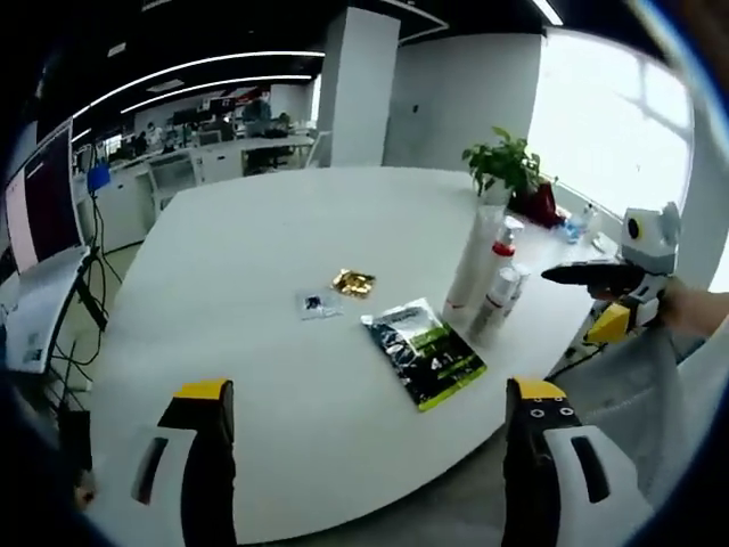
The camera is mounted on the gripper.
The segment joining the pump bottle located at (502, 244) and the spot at pixel (242, 124) has a length of 159.0 in.
Of the tube located at (473, 256) and the spot at pixel (283, 384), the one nearer the lens is the spot at pixel (283, 384).
From the lens, the white table located at (251, 239) is about 19.7 in away.
Along the optical axis, the potted plant located at (505, 165) is offset behind the gold sachet located at (354, 282) by 14.9 in.
The camera sees the small bottle located at (491, 305) at a depth of 11.1 in.
The camera is separated from the pump bottle located at (502, 244) by 12.0 in.
